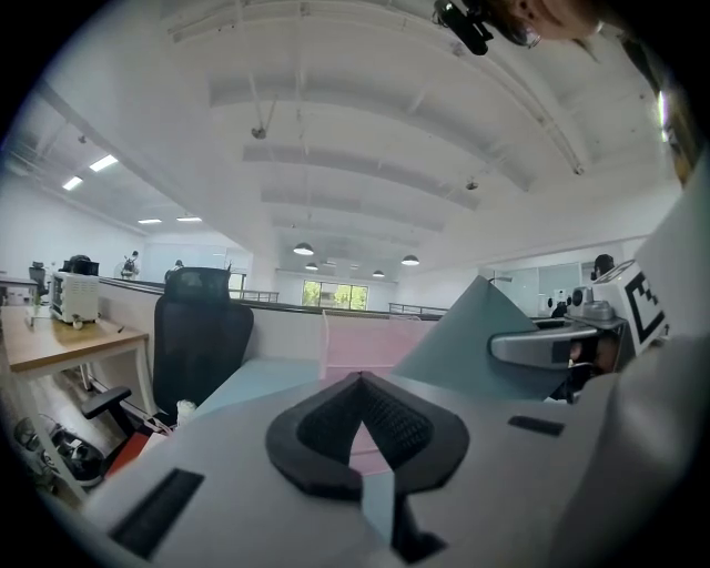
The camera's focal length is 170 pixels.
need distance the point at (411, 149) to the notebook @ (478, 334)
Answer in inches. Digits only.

124.2

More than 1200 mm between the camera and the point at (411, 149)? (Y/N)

Y

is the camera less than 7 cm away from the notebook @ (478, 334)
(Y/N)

N

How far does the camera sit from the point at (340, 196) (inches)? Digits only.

145.1

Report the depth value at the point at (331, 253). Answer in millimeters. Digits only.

5631

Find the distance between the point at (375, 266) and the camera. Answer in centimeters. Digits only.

614.9

